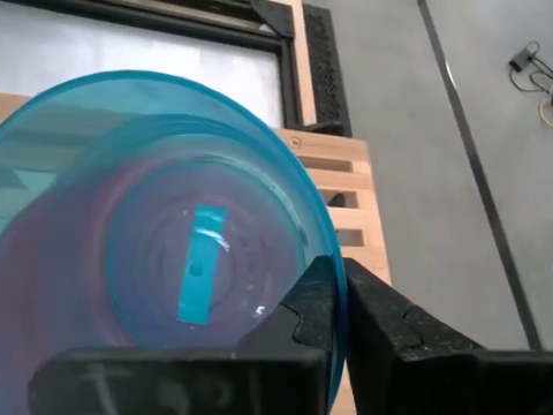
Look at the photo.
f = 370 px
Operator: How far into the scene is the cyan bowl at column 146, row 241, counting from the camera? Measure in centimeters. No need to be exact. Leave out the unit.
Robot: 15
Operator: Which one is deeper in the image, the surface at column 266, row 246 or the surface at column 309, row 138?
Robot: surface at column 309, row 138
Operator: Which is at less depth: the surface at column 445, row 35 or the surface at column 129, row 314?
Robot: surface at column 129, row 314
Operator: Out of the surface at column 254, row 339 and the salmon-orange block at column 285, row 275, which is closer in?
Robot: not visible
